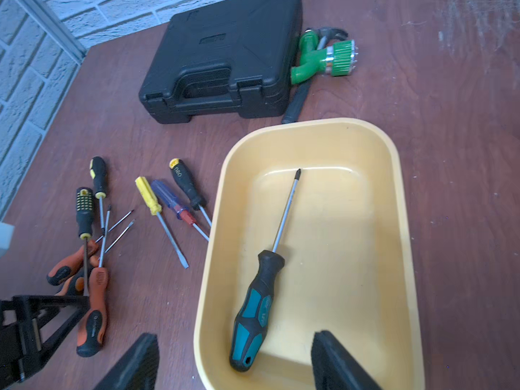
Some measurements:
In the tool frame, what's the up-or-down component of the offset to the hammer from the tool axis in centimeters?
Answer: Up: 15.0 cm.
Project the fingertip-to-black screwdriver near [182, 174] vector onto the approach axis: how long is it in centimeters?
Answer: About 26.7 cm.
Could you work out how far sideways the hand must move to line up with the orange-handled screwdriver near [65, 269] in centimeters?
Answer: Left: 26.1 cm.
side-to-side offset of the black screwdriver near [182, 174] from fingertips
Use centimeters.
Answer: Left: 8.2 cm.
How deep is the black-and-teal screwdriver near [254, 314] relative to the fingertips, in the gripper's pointing direction in centimeters?
Answer: About 10.3 cm.
How deep is the orange-handled screwdriver near [65, 269] relative to the fingertips, in the gripper's pointing direction in centimeters?
Answer: About 22.2 cm.
